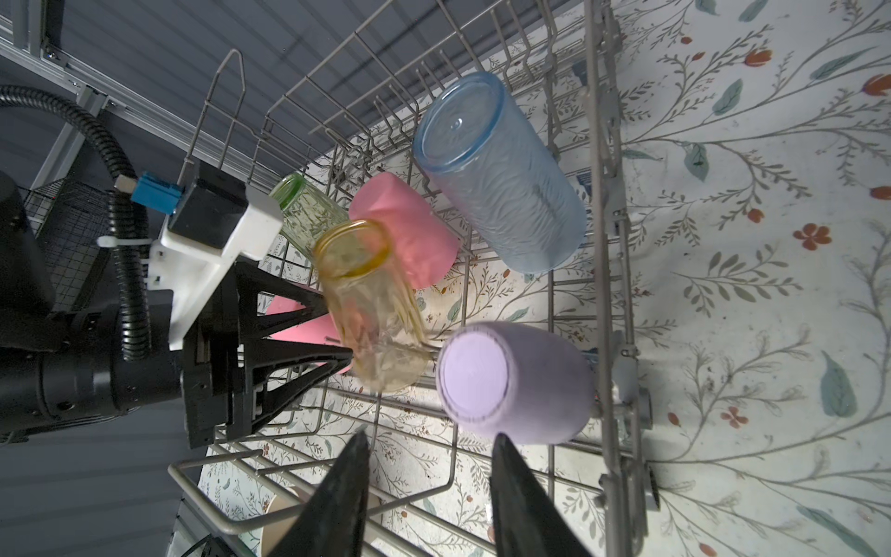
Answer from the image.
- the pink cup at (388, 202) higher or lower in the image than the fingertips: Higher
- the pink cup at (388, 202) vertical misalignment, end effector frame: Up 12 mm
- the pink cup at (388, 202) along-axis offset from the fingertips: 219 mm
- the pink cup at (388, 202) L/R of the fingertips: Left
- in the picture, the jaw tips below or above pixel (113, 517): Above
